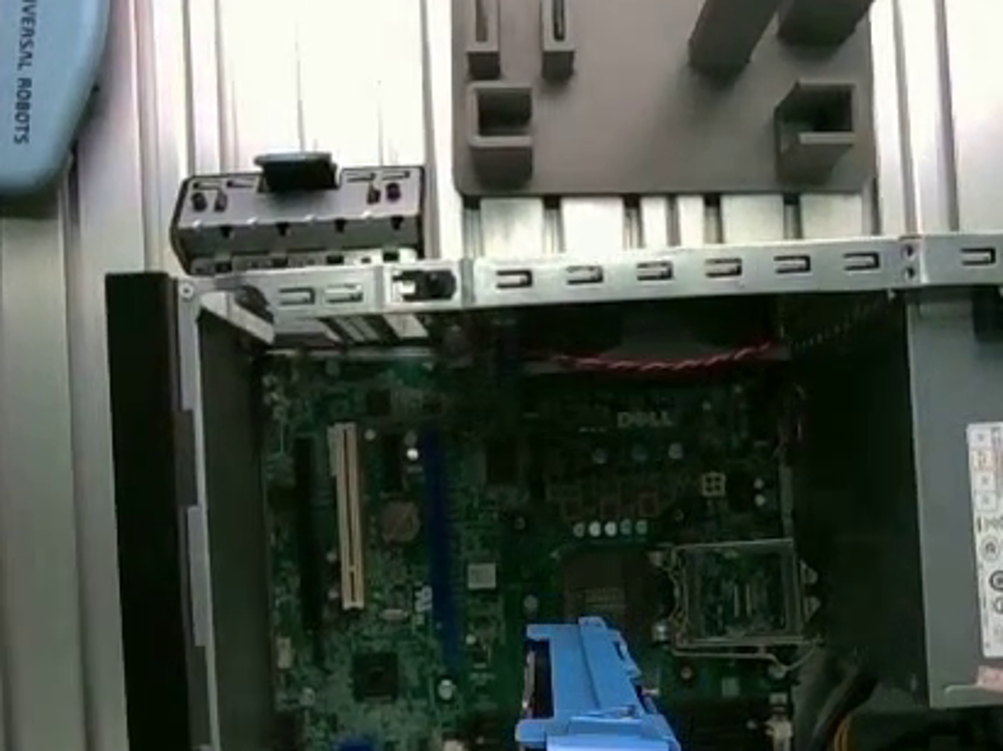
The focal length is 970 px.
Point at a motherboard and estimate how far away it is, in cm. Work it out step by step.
Pixel: (455, 505)
Edge pixels: (273, 617), (812, 601)
Apparent size = √((812 - 273)² + (617 - 601)²) = 539 px
True size ≈ 25.0 cm
Depth = focal length · true size / apparent size = 970 · 25.0 / 539 = 45.0 cm
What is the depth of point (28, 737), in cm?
47.2
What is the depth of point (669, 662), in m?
0.46
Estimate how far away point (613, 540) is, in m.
0.46
